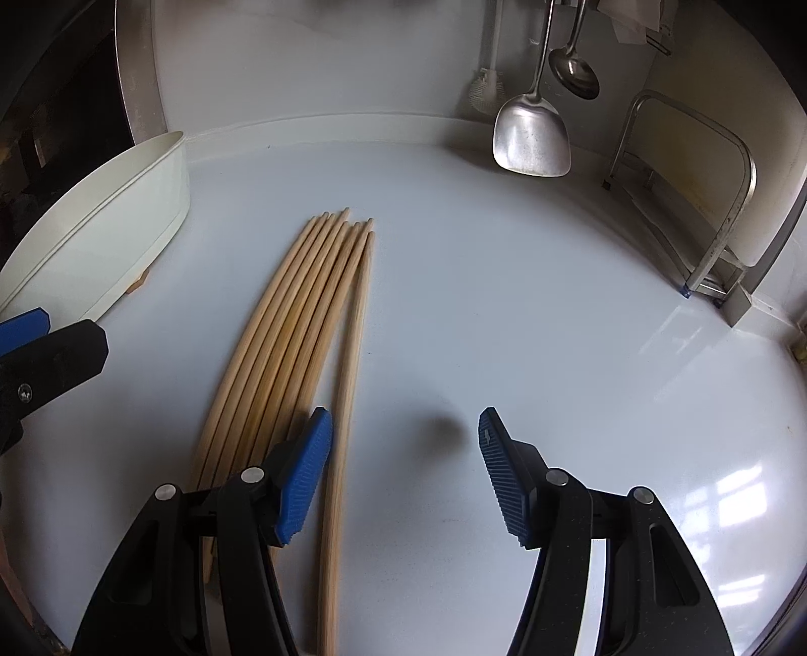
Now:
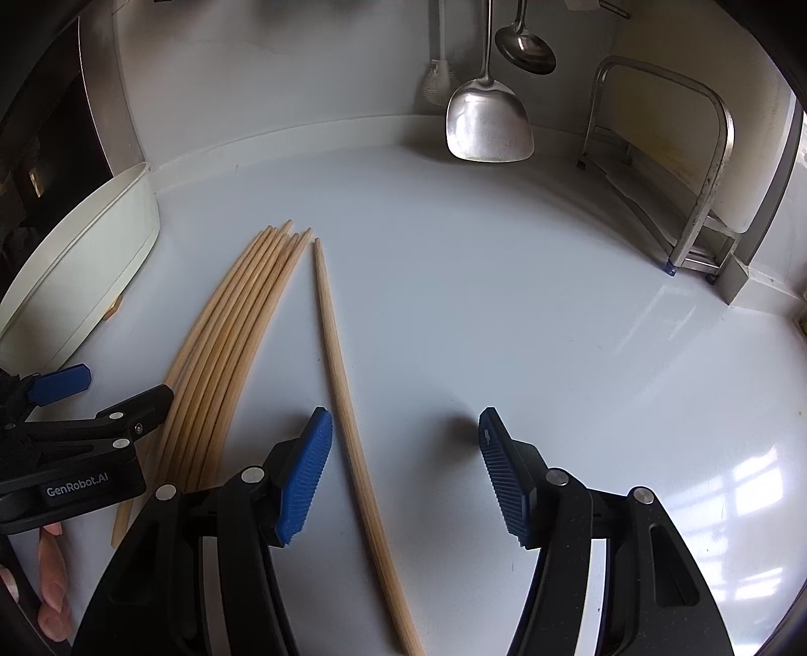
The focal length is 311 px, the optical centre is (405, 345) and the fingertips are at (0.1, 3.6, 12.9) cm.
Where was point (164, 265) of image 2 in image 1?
[193, 242]
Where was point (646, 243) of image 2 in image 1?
[666, 267]
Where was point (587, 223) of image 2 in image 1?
[615, 243]
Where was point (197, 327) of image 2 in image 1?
[256, 308]
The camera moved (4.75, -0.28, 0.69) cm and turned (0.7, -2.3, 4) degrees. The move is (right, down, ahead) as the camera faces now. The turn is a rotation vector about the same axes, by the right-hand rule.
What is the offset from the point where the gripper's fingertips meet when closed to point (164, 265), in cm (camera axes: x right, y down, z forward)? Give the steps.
Same point in image 1: (193, 242)
Lens distortion: too large to triangulate
Depth ≈ 21.0 cm
Right of the camera ≈ -21.6 cm
Down from the camera ≈ -7.2 cm
Offset = (right, down, depth) - fingertips = (-21.6, -7.2, 21.0) - (0.1, 3.6, 12.9) = (-21.7, -10.8, 8.1) cm
Would closing now pinch that exact spot? no
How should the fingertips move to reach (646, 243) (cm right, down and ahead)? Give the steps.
Same point in image 1: (666, 267)
Lens distortion: too large to triangulate
Depth ≈ 21.1 cm
Right of the camera ≈ 22.3 cm
Down from the camera ≈ -9.3 cm
Offset = (right, down, depth) - fingertips = (22.3, -9.3, 21.1) - (0.1, 3.6, 12.9) = (22.2, -12.9, 8.2) cm
Would closing now pinch that exact spot? no
